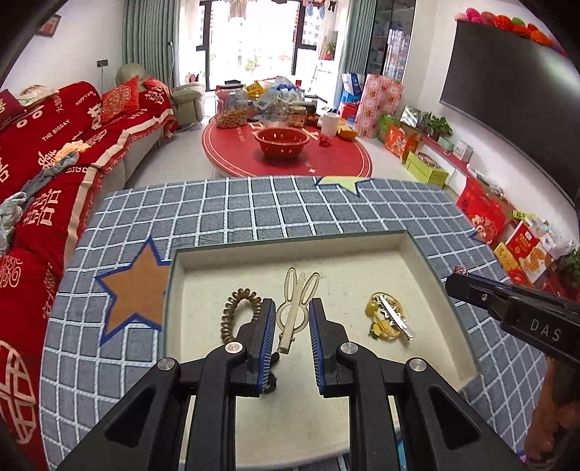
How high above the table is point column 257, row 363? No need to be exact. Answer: 13 centimetres
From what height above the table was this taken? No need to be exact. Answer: 21 centimetres
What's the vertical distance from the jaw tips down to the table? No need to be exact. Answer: 9 centimetres
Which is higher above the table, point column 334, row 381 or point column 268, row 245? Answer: Point column 334, row 381
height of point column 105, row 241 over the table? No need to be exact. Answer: 0 centimetres
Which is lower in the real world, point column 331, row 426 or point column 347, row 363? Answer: Point column 331, row 426
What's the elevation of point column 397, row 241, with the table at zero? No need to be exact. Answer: 2 centimetres
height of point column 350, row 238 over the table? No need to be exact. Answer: 3 centimetres
